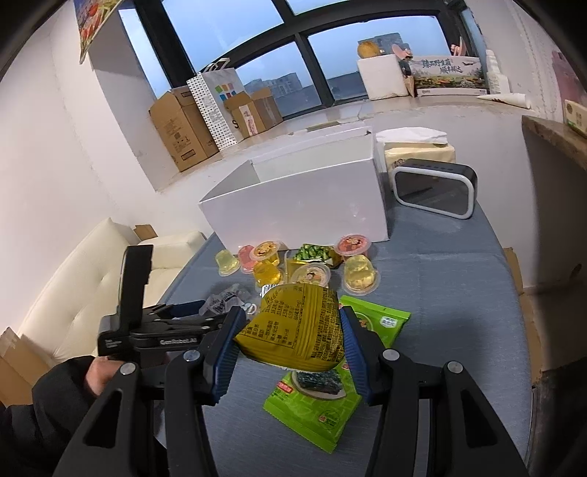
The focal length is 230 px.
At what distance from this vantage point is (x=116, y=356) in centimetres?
14.5

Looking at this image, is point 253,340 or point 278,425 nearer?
point 253,340

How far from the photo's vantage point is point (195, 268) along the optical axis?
1.423 ft

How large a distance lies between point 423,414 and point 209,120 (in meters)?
1.114

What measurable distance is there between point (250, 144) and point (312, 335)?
28.52 inches

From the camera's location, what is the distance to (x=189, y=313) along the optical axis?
286 mm

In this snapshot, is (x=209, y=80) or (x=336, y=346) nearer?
(x=336, y=346)

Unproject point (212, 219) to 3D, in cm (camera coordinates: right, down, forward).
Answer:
(-13.1, -5.8, 36.6)

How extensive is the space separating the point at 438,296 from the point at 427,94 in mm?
751

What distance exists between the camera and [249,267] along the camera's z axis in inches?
13.94

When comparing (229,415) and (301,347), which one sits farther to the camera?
(229,415)

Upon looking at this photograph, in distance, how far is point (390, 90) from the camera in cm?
61.9

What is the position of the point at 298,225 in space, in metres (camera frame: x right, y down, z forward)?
(0.013, -0.041, 0.318)

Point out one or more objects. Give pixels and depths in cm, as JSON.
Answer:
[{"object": "yellow snack bag", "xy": [294, 327], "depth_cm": 10.2}, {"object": "small black clock", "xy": [435, 191], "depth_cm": 26.7}]

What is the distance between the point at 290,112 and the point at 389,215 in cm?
97.1

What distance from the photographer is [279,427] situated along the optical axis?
0.159 metres

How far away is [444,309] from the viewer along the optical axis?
0.599 feet

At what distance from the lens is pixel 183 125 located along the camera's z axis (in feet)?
2.630
